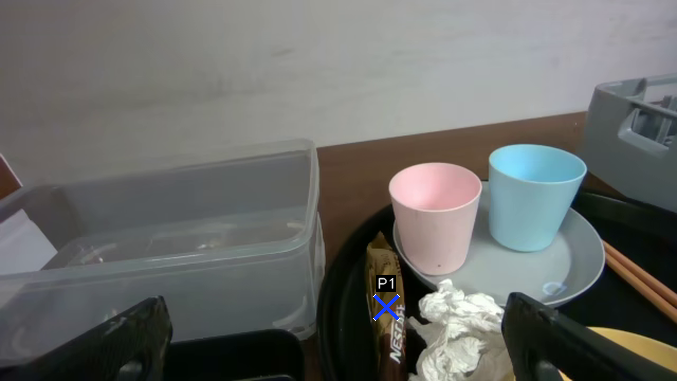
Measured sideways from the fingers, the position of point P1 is four centimetres right.
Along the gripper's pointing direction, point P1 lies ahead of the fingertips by thirteen centimetres.
